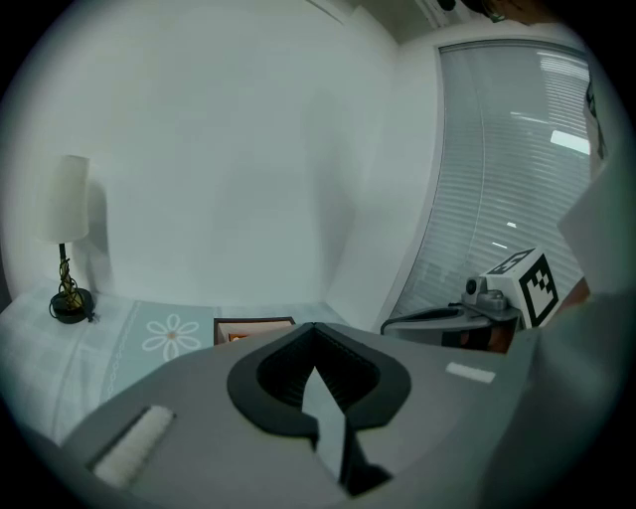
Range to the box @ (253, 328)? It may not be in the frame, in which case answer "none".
13.0 in.
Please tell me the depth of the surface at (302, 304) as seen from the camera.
25.3 in.
